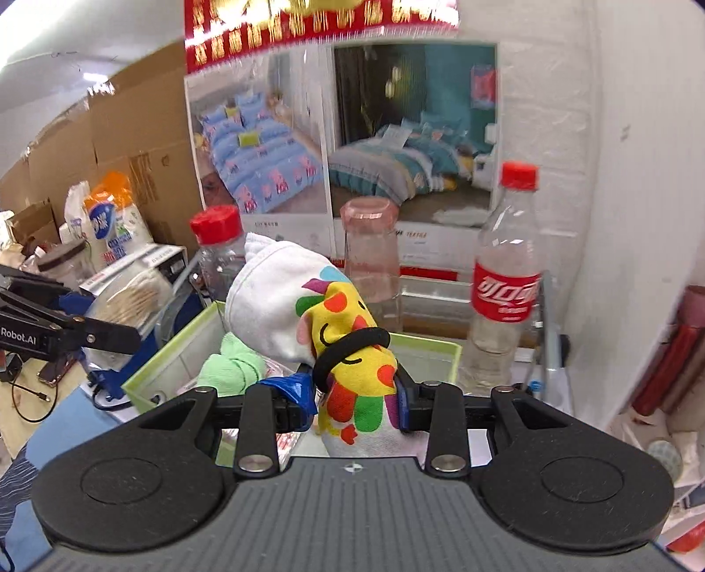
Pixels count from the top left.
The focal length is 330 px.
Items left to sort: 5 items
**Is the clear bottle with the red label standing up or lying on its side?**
It is standing upright.

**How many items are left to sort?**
There are 5 items left to sort.

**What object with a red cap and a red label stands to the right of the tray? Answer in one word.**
Bottle

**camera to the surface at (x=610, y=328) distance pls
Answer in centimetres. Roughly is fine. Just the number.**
24

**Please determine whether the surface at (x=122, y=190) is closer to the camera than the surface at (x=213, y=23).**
No

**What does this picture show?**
A black robotic gripper holds a white cloth with a colourful pattern and a black band around it, above a light green tray with bottles and bedding pictures behind.

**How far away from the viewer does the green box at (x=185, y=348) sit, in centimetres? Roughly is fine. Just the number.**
32

